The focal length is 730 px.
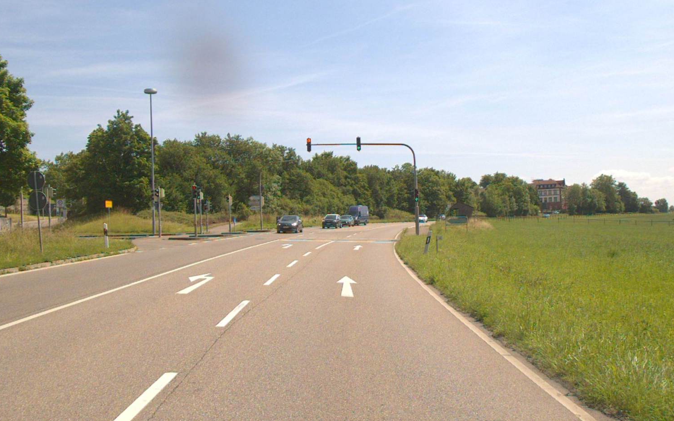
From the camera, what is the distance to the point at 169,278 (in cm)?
1771

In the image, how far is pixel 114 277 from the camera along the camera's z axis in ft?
59.0

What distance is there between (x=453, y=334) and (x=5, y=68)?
3650 cm

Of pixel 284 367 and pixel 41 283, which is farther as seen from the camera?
pixel 41 283

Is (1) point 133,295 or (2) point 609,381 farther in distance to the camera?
(1) point 133,295

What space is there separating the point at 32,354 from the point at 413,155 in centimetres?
4133

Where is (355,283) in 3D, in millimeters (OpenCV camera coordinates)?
(448, 1631, 17002)

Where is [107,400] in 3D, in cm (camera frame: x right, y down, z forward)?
(-193, 152, 614)

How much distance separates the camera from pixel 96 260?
2481 cm

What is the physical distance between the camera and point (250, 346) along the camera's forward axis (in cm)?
866

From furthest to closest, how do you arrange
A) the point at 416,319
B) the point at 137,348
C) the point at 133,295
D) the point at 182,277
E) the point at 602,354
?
the point at 182,277, the point at 133,295, the point at 416,319, the point at 137,348, the point at 602,354

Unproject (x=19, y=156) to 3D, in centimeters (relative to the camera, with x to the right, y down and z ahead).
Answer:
(-1604, -262, 3697)

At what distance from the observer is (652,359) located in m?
6.75

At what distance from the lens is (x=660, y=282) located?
1459cm

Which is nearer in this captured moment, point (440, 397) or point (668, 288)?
point (440, 397)

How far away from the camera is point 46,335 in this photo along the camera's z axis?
365 inches

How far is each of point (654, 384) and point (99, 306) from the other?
9.00 metres

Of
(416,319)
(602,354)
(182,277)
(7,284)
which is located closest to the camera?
(602,354)

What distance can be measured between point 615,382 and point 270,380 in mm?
3091

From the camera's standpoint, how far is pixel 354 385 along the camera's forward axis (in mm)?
6711

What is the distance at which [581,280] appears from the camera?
612 inches

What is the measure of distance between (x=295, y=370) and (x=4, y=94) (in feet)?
114

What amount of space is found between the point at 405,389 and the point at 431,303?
6.76 m
